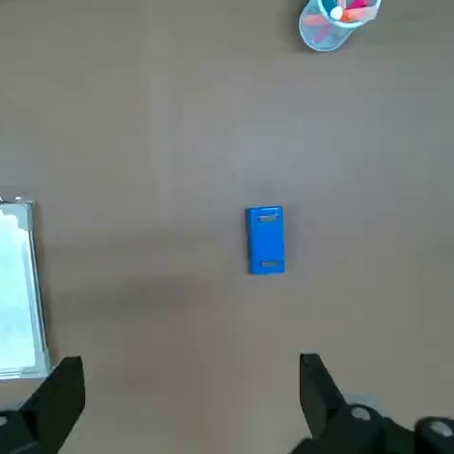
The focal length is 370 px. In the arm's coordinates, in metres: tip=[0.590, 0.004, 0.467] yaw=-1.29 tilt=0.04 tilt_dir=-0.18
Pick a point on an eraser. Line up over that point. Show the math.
Eraser: pixel (265, 238)
Going straight down, the gripper lands at: (206, 238)
Gap right in the picture ~ 0.092 m
Gap up in the picture ~ 0.002 m
Picture right, in the arm's axes = (cos(yaw), sin(yaw)) = (cos(-1.29), sin(-1.29)) = (0.277, -0.961)
Picture up, in the arm's axes = (-sin(yaw), cos(yaw)) = (0.961, 0.277)
Move = gap right * picture right + gap up * picture up = 0.092 * (0.277, -0.961) + 0.002 * (0.961, 0.277) = (0.027, -0.088) m
Goal = tip + move = (0.590, 0.004) + (0.027, -0.088) = (0.617, -0.084) m
Length of the move = sqrt(0.027**2 + (-0.088)**2) = 0.092 m
Lined up already (within 0.02 m)? 0.092 >= 0.02, so no
